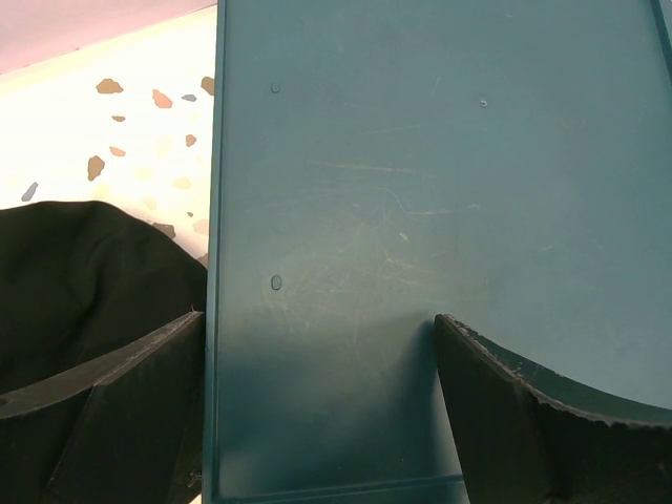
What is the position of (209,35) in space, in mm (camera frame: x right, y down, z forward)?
(-114, -188, 346)

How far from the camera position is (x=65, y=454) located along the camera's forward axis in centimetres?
7.1

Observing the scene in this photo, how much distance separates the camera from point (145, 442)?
0.10m

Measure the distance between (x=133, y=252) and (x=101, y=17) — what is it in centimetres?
21.3

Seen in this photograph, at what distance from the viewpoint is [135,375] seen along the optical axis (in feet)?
0.31

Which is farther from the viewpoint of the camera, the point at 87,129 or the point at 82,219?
the point at 87,129

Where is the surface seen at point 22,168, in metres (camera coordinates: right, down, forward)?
(-0.233, -0.063, 0.294)

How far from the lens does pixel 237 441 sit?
5.17 inches

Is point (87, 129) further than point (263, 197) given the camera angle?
Yes

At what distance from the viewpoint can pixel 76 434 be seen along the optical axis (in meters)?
0.07

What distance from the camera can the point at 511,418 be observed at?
0.277ft

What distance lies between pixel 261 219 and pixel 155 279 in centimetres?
13.3

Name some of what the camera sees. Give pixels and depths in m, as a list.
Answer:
- black fabric bag (84, 273): 0.251 m

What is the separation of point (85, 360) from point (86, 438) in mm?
190

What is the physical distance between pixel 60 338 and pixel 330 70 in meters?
0.22

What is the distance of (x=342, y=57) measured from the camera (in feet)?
0.57

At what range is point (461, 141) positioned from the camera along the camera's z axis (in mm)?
173

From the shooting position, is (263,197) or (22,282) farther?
(22,282)
